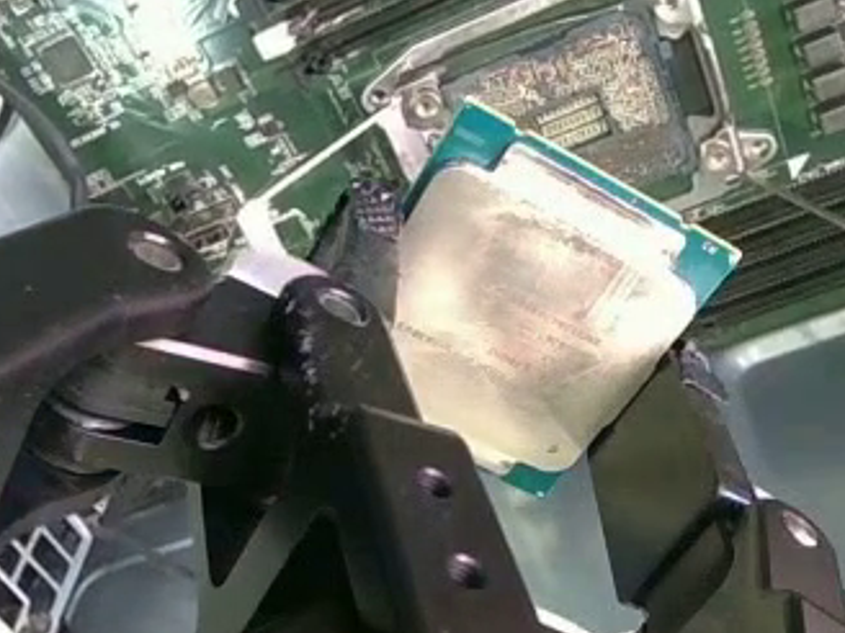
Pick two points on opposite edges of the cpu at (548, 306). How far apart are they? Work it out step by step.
Actual size ≈ 4.4 cm
Opposite edges: (409, 190), (643, 385)
Apparent size = √((643 - 409)² + (385 - 190)²) = 305 px
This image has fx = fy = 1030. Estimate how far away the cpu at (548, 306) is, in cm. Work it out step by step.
Depth = focal length · actual size / apparent size = 1030 · 4.4 / 305 = 14.9 cm
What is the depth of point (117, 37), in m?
0.277
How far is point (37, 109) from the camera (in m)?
0.282
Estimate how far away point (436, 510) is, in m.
0.083
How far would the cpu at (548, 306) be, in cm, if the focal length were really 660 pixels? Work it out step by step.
Depth = focal length · actual size / apparent size = 660 · 4.4 / 305 = 9.5 cm
